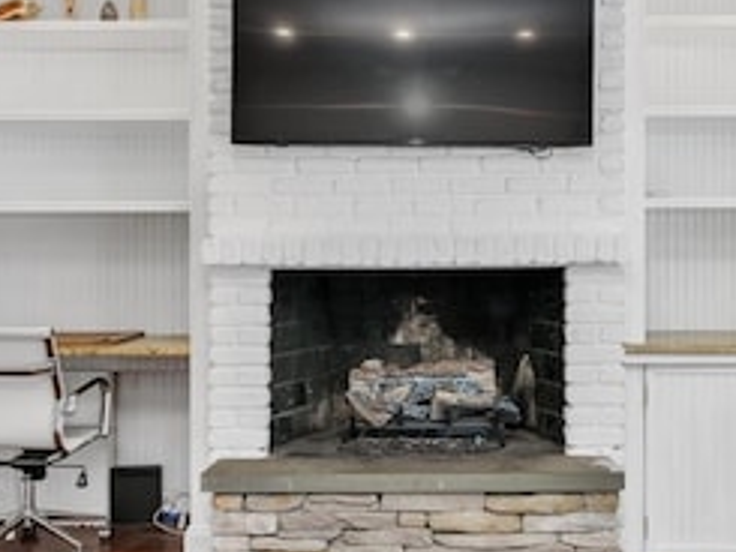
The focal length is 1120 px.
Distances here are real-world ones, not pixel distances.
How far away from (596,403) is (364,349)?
2.93 feet

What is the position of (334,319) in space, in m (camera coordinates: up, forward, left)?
(-0.16, 4.27, 0.13)

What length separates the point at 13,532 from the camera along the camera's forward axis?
14.2 ft

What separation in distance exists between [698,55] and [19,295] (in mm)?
3006

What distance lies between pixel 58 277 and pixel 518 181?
6.63 ft

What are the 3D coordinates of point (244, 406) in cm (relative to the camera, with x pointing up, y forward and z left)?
(-45, 391, 43)

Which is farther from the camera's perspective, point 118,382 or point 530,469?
point 118,382

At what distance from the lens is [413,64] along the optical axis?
3836mm

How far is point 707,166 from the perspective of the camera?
463 centimetres

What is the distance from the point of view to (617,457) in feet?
13.0

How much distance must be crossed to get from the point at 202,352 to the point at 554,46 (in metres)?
1.64

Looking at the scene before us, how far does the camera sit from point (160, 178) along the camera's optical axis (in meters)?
4.66

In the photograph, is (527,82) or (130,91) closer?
(527,82)

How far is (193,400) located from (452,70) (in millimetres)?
1484

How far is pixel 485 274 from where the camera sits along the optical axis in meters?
4.22

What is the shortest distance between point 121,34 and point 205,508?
6.10 feet

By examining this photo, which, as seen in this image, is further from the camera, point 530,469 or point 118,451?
point 118,451

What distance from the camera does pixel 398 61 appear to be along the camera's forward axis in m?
3.84

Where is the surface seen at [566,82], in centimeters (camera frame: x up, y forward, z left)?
(67, 384, -68)

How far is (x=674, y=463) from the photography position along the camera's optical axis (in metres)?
4.06

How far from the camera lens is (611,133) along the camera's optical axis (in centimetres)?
392
